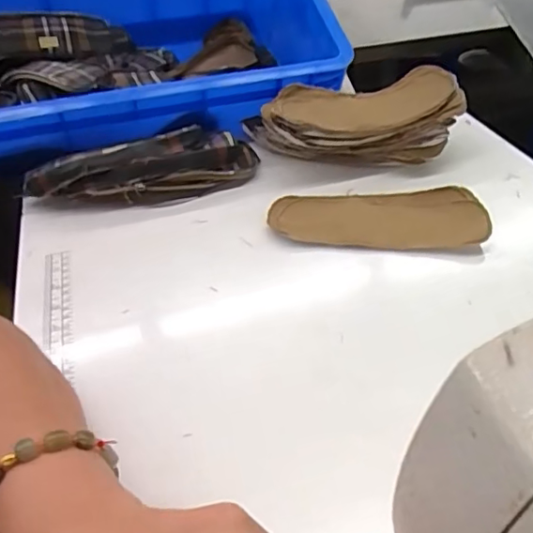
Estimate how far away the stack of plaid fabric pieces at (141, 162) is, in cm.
56.6
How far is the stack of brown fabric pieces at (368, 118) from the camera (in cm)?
59.4
